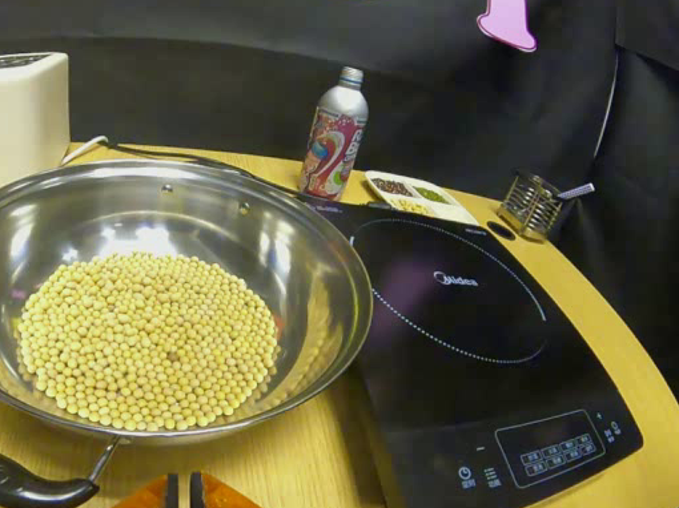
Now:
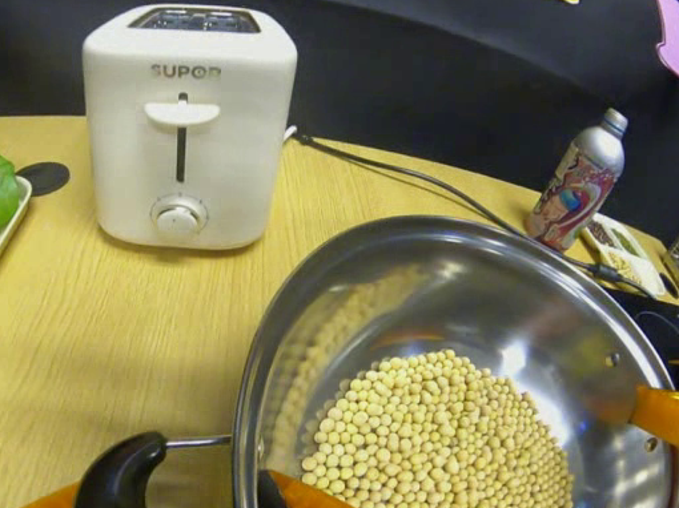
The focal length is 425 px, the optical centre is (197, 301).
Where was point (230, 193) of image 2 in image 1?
[5, 162]
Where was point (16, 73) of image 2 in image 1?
out of view
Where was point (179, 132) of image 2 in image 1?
out of view
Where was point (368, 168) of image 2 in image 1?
[155, 158]
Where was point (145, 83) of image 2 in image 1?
out of view
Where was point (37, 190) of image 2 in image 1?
out of view
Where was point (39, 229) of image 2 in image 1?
out of view
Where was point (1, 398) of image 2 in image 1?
out of view
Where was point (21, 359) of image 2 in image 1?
out of view
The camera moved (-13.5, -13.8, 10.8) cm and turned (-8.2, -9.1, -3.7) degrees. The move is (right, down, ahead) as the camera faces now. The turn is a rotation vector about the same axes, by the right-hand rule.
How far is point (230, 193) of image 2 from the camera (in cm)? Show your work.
Same point in image 1: (5, 162)
Lens distortion: too large to triangulate
Depth ≈ 24.5 cm
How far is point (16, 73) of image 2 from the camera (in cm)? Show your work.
Same point in image 1: out of view, so can't triangulate
Depth ≈ 43.5 cm
